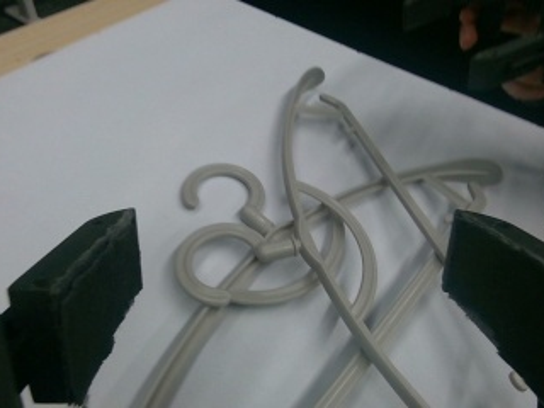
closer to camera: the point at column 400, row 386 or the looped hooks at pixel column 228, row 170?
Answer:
The point at column 400, row 386.
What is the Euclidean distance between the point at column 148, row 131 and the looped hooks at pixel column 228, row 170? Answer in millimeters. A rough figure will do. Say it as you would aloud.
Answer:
Eighty-five millimetres.
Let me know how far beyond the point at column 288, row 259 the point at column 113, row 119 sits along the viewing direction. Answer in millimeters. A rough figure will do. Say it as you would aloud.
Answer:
Fifty-eight millimetres.
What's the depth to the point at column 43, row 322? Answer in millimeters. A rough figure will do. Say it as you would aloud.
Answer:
Sixty millimetres.
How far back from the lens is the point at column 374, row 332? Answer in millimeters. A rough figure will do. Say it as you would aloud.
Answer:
Two hundred forty-seven millimetres.
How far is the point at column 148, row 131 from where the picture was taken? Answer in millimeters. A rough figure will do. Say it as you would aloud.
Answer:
Three hundred thirty millimetres.
